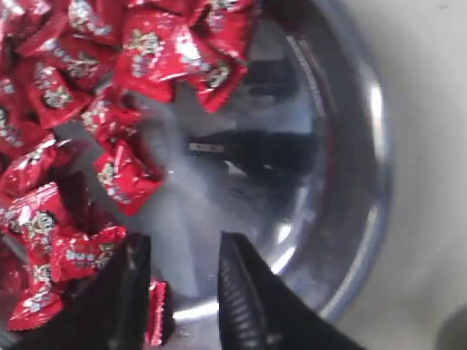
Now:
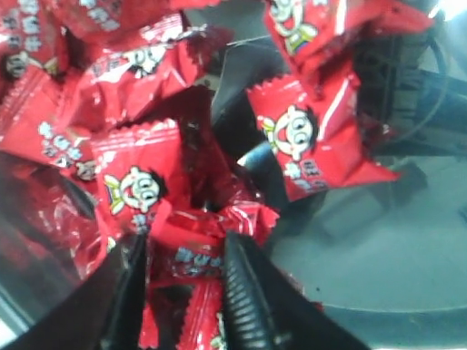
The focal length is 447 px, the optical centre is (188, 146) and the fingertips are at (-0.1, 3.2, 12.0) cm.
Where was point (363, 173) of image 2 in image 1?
[141, 183]
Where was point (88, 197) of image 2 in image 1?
[22, 249]
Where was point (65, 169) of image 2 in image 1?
[4, 226]
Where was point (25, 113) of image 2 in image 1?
out of view
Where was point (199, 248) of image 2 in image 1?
[78, 249]
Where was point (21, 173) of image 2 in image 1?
out of view
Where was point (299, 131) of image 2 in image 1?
[109, 172]
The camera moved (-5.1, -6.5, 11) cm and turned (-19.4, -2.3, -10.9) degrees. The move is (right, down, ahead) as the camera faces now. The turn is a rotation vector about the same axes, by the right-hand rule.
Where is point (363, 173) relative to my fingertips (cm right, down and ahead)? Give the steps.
In image 1: (141, 183)
Lens distortion: small
Without the rotation = (141, 183) rotated by (19.4, 2.3, 10.9) degrees = (166, 22)
Shift in x = 166 - 363 = -197 px
Pixels from centre = 166 - 188 = -22 px
Depth = (focal length × move right - pixels from centre × move ahead) / shift = (447 × (-5.1) - (-22) × 11) / (-197) = (-2279.7 - (-242)) / (-197) = -2037.7 / (-197) = 10.3 cm
Right of the camera = (x - centre x) × depth / focal length = (363 - 188) × 10.3 / 447 = 4.0 cm
Down from the camera = (y - centre y) × depth / focal length = (173 - 146) × 10.3 / 447 = 0.6 cm
Offset = (right, down, depth) - fingertips = (4.0, 0.6, 10.3) - (-0.1, 3.2, 12.0) = (4.1, -2.6, -1.7) cm
Is that point where the fingertips would close? no
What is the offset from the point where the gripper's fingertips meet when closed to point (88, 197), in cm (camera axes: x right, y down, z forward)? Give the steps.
In image 1: (22, 249)
Lens distortion: small
Without the rotation = (22, 249) rotated by (19.4, 2.3, 10.9) degrees = (42, 65)
Shift in y = 65 - 197 = -132 px
Pixels from centre = 65 - 146 = -81 px
Depth = (focal length × move down - pixels from centre × move ahead) / shift = (447 × (-6.5) - (-81) × 11) / (-132) = (-2905.5 - (-891)) / (-132) = -2014.5 / (-132) = 15.3 cm
Right of the camera = (x - centre x) × depth / focal length = (88 - 188) × 15.3 / 447 = -3.4 cm
Down from the camera = (y - centre y) × depth / focal length = (197 - 146) × 15.3 / 447 = 1.7 cm
Offset = (right, down, depth) - fingertips = (-3.4, 1.7, 15.3) - (-0.1, 3.2, 12.0) = (-3.3, -1.5, 3.3) cm
Is that point where the fingertips would close? no
